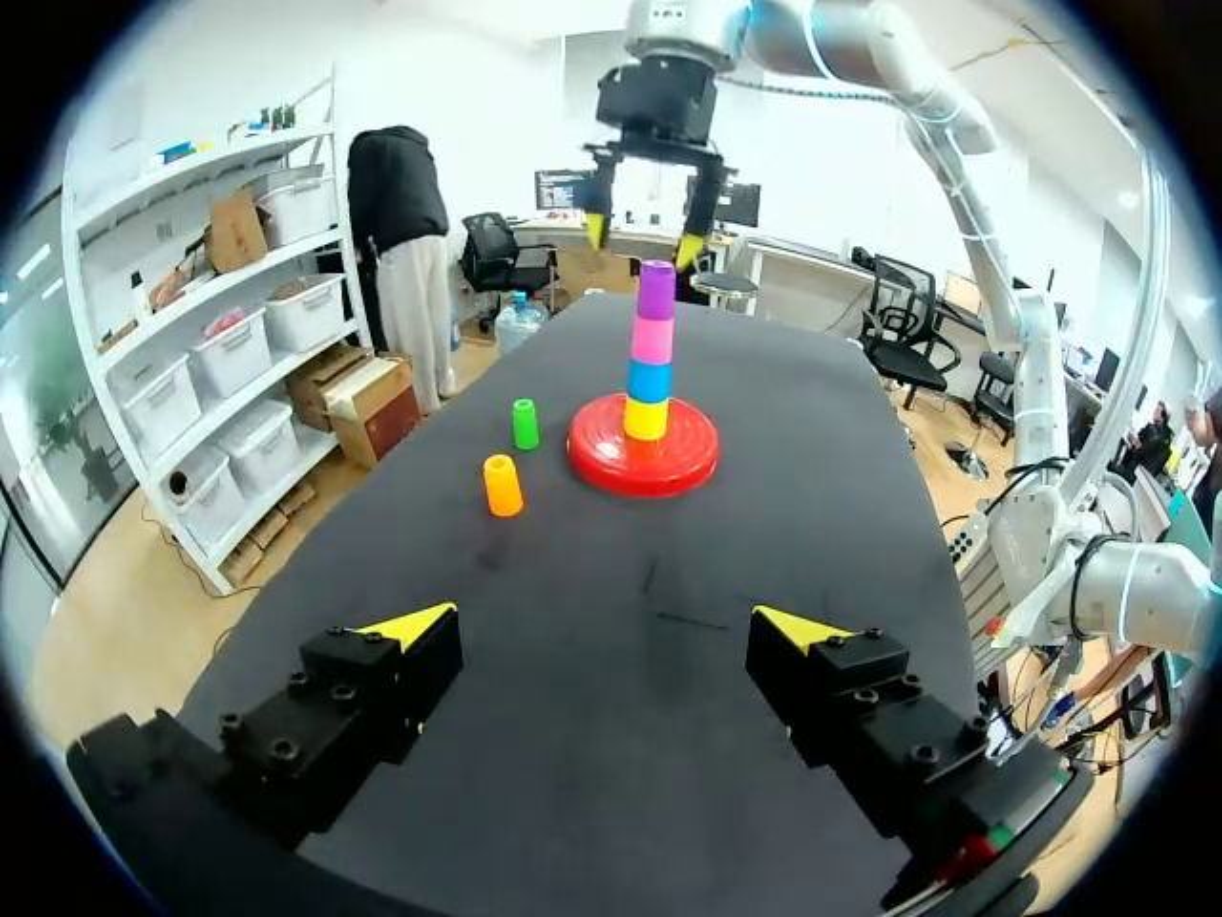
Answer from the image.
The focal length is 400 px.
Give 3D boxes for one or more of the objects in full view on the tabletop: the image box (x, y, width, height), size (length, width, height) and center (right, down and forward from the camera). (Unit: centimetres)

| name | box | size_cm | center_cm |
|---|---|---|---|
| orange plastic cup | [483, 455, 40, 63] | [3.1, 2.6, 5.3] | [-10.1, 3.0, 37.3] |

